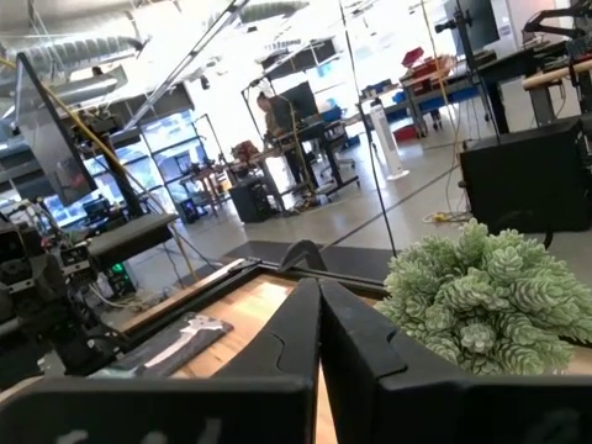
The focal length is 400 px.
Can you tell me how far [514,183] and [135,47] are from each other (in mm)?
4358

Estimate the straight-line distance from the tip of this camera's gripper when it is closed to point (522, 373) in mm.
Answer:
210

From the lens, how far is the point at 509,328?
0.265m

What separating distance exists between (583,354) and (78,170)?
1.137 metres

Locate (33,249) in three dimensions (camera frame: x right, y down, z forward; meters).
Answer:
(-0.360, 0.038, 0.533)

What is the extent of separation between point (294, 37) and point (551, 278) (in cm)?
598.8

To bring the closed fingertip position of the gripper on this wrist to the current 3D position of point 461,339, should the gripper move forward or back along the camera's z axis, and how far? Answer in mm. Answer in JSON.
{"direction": "forward", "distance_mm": 159}

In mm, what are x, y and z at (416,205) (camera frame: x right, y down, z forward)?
(1132, -157, 3813)

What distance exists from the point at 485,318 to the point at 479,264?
45 mm

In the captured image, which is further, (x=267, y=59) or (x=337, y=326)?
(x=267, y=59)

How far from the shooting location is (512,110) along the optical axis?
3272mm

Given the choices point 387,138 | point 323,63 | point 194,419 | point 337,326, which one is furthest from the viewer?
point 323,63

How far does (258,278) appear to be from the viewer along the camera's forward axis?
2.723ft

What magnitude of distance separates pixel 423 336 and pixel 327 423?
150 millimetres

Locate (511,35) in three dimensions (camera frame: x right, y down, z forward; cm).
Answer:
(164.4, -142.8, 309.7)

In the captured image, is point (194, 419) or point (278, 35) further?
point (278, 35)

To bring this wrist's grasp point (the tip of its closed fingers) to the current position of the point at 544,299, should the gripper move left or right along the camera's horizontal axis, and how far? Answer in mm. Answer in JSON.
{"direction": "right", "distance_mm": 151}

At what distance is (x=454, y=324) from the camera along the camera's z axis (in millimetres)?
277

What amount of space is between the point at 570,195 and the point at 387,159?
319.8cm

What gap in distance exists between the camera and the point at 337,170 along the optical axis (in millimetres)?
5404

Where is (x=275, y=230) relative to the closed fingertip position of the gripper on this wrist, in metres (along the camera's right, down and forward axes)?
(-0.254, 0.077, 4.670)

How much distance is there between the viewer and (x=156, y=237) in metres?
1.158

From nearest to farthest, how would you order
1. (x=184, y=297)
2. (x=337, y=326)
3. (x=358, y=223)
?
(x=337, y=326) → (x=184, y=297) → (x=358, y=223)

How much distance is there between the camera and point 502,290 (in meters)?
0.271

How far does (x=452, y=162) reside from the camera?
478.3cm

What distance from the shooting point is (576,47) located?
231.8cm

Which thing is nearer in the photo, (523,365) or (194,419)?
(194,419)
